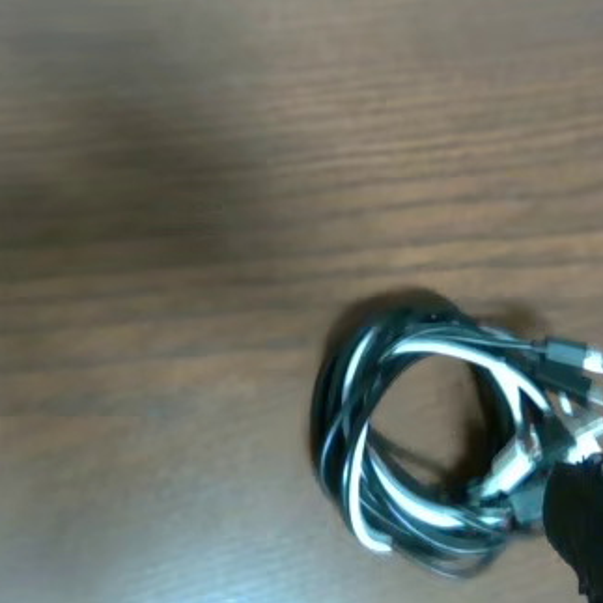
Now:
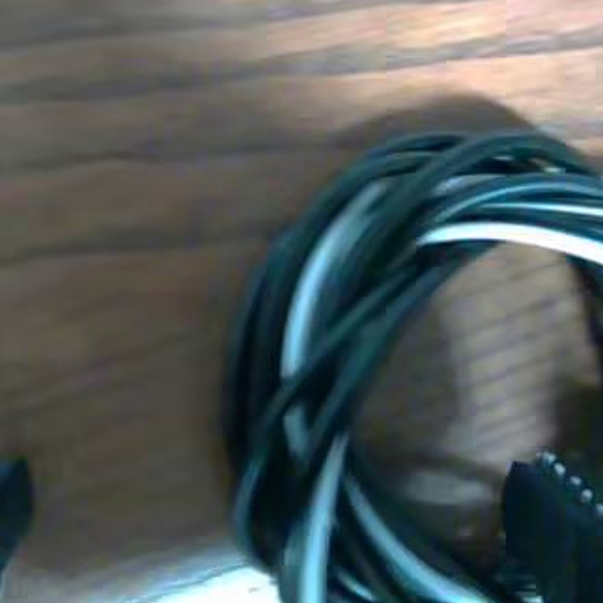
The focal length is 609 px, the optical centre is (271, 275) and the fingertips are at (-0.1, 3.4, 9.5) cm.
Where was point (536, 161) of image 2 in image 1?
[447, 318]
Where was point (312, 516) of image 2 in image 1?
[353, 458]
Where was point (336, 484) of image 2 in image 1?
[363, 445]
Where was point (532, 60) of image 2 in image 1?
[450, 273]
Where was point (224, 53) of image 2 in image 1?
[308, 267]
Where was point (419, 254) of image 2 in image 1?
[397, 355]
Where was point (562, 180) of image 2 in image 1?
[459, 326]
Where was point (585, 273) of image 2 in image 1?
[474, 369]
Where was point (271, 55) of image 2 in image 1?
[330, 268]
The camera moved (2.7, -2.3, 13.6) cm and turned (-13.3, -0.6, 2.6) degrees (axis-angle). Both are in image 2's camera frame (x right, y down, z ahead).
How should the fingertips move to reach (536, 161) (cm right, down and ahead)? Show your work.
In image 1: (447, 318)
Lens distortion: small
Corrected for the turn = (447, 318) rotated by (13.3, 0.6, -2.6) degrees = (455, 167)
Disparity in x = 455 - 536 = -81 px
Pixels from centre = 455 - 271 = 184 px
Depth = (focal length * move right - pixels from centre * move ahead) / disparity = (609 * 2.7 - 184 * 13.6) / (-81) = (1644.3 - 2502.4) / (-81) = -858.1 / (-81) = 10.6 cm
Right of the camera = (x - centre x) * depth / focal length = (536 - 271) * 10.6 / 609 = 4.6 cm
Down from the camera = (y - centre y) * depth / focal length = (161 - 275) * 10.6 / 609 = -2.0 cm
Offset = (right, down, depth) - fingertips = (4.6, -2.0, 10.6) - (-0.1, 3.4, 9.5) = (4.7, -5.4, 1.1) cm
Between the fingers? no
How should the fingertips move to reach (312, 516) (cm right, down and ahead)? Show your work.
In image 1: (353, 458)
Lens distortion: small
Corrected for the turn = (353, 458) rotated by (13.3, 0.6, -2.6) degrees = (361, 308)
Disparity in y = 308 - 516 = -208 px
Pixels from centre = 308 - 275 = 33 px
Depth = (focal length * move down - pixels from centre * move ahead) / disparity = (609 * (-2.3) - 33 * 13.6) / (-208) = (-1400.7 - 448.8) / (-208) = -1849.5 / (-208) = 8.9 cm
Right of the camera = (x - centre x) * depth / focal length = (312 - 271) * 8.9 / 609 = 0.6 cm
Down from the camera = (y - centre y) * depth / focal length = (516 - 275) * 8.9 / 609 = 3.5 cm
Offset = (right, down, depth) - fingertips = (0.6, 3.5, 8.9) - (-0.1, 3.4, 9.5) = (0.7, 0.1, -0.6) cm
Between the fingers? yes
